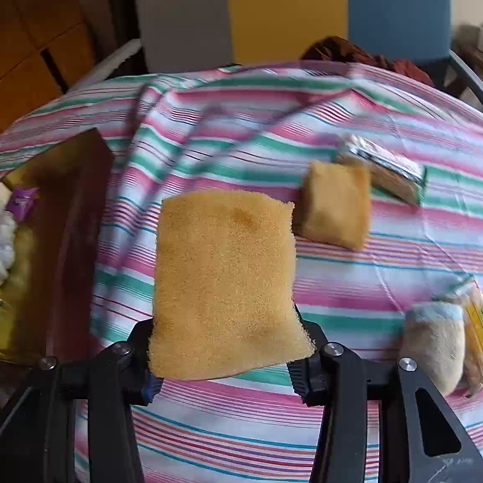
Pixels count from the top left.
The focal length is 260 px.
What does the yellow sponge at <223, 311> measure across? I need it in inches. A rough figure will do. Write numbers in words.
two inches
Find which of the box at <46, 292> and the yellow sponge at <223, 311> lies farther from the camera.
the box
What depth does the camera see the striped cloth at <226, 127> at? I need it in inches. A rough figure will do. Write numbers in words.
twelve inches
